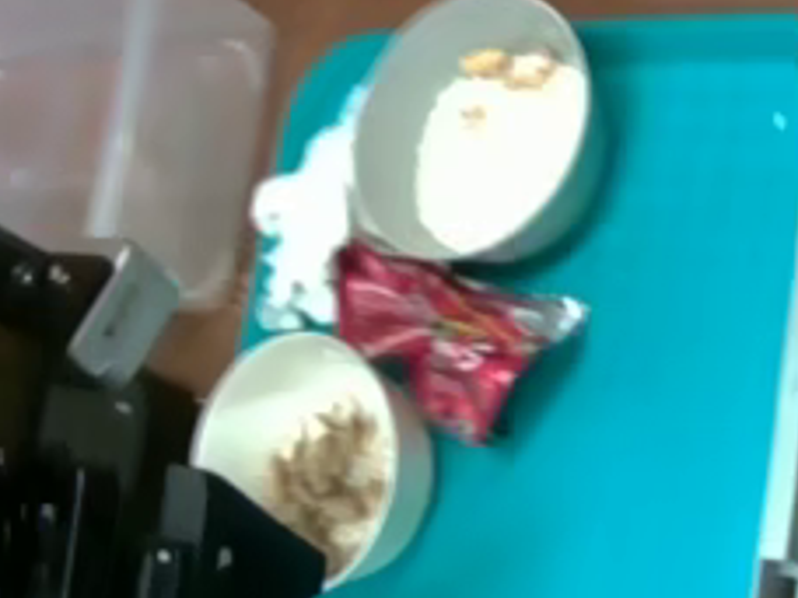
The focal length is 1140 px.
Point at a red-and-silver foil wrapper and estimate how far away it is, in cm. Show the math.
Location: (467, 333)
Endpoints: (428, 416), (464, 281)
Size in pixels = √((464 − 428)² + (416 − 281)²) = 140 px
True size ≈ 6.1 cm
Distance from the camera = focal length × true size ÷ size in pixels = 1140 × 6.1 ÷ 140 = 49.7 cm
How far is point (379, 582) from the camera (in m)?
0.533
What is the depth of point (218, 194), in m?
0.582
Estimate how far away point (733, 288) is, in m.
0.463
